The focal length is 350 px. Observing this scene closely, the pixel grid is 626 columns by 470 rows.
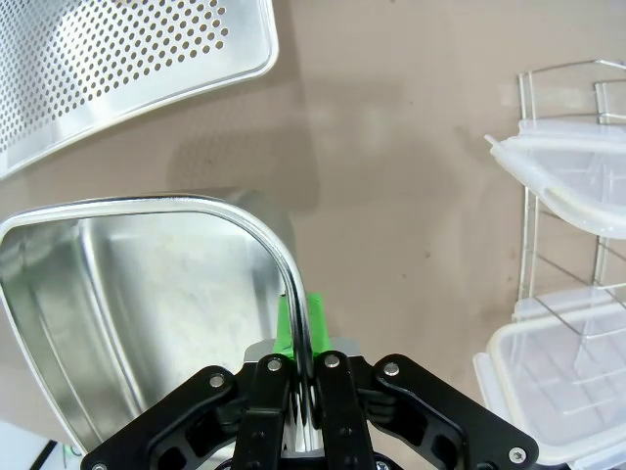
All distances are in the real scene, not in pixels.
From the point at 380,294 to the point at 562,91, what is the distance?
9.68 inches

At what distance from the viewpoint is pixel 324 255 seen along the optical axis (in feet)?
0.97

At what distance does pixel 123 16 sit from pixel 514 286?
0.43 meters

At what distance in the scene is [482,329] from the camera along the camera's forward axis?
0.30 metres

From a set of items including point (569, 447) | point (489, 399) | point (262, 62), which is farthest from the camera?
point (262, 62)

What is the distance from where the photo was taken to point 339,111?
0.26 m

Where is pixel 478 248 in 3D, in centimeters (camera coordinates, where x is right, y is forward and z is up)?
(14.1, 28.1, -0.4)

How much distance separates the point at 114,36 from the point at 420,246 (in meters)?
0.33

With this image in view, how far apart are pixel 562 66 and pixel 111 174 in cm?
42.2

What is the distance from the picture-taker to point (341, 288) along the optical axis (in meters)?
0.30

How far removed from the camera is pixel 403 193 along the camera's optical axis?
0.902ft

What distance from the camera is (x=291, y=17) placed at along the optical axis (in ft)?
0.79

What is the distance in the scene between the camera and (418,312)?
0.993 feet

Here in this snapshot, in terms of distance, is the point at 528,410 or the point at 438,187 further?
the point at 438,187

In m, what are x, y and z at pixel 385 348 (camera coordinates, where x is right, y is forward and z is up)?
(0.067, 0.316, -0.097)

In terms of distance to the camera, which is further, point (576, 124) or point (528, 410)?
point (576, 124)

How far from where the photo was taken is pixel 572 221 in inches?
5.41

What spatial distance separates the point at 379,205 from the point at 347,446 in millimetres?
226

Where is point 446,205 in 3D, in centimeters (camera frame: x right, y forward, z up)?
(10.8, 27.4, 3.1)

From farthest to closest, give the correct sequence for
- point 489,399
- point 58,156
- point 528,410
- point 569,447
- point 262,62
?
point 58,156, point 262,62, point 489,399, point 528,410, point 569,447

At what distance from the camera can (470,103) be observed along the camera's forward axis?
0.25 meters

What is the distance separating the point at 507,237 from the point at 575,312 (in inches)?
4.51
